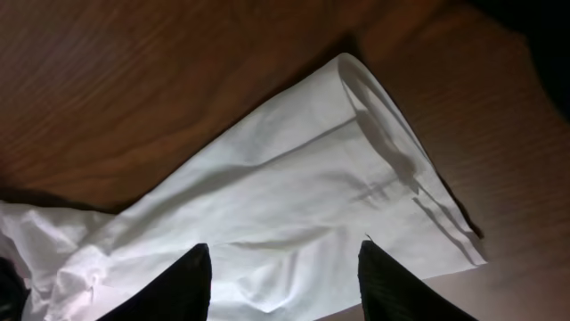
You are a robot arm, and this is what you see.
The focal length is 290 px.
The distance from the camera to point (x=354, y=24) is 17.0 centimeters.
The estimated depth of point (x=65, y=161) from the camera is 31.6 centimeters.
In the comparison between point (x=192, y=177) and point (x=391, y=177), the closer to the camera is point (x=391, y=177).
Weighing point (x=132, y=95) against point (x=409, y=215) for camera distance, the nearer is point (x=409, y=215).
